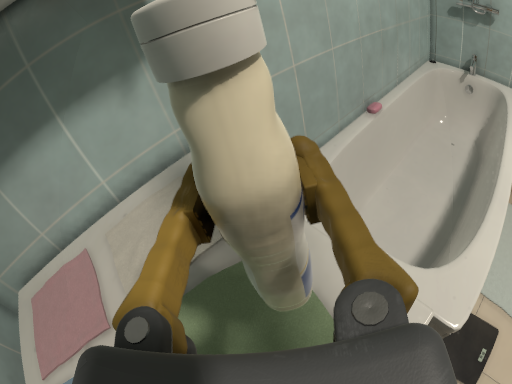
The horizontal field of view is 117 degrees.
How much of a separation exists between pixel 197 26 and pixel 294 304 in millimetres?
159

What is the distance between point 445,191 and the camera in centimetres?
110.5

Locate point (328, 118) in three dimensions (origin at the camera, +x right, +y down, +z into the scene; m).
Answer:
(0.272, -0.276, 0.888)

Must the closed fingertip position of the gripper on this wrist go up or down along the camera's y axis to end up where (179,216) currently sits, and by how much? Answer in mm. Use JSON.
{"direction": "down", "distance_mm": 22}

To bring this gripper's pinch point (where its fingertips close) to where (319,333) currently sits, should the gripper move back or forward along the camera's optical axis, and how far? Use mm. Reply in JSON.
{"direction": "forward", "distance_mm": 101}

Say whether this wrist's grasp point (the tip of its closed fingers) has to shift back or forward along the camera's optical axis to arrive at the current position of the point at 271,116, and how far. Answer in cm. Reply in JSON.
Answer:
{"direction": "back", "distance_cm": 5.9}

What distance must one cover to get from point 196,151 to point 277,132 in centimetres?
2.7

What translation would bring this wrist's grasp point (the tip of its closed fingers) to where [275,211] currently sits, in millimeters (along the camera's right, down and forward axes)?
(8, 18, -52)

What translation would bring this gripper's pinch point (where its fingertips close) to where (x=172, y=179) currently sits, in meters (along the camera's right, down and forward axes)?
(-0.172, -0.015, 0.366)

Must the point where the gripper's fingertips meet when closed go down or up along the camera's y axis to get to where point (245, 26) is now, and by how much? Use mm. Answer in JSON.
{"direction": "up", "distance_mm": 34}

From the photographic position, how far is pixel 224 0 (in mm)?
50

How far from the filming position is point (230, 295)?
29.5 cm

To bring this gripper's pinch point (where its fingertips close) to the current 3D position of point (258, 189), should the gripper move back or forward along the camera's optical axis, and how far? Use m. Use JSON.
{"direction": "back", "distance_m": 0.058}

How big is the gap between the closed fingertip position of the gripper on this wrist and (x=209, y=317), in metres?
0.226

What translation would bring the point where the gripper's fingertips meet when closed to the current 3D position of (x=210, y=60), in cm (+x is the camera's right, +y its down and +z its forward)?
(-1.0, -2.3, -7.7)

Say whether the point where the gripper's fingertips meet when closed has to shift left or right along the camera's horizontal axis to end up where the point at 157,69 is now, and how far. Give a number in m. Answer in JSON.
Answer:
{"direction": "left", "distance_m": 0.027}

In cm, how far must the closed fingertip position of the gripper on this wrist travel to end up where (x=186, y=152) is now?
49.0

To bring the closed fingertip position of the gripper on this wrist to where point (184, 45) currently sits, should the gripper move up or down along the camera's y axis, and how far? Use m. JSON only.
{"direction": "up", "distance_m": 0.026}

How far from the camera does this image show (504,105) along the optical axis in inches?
35.19

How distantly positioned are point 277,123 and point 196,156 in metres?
0.029
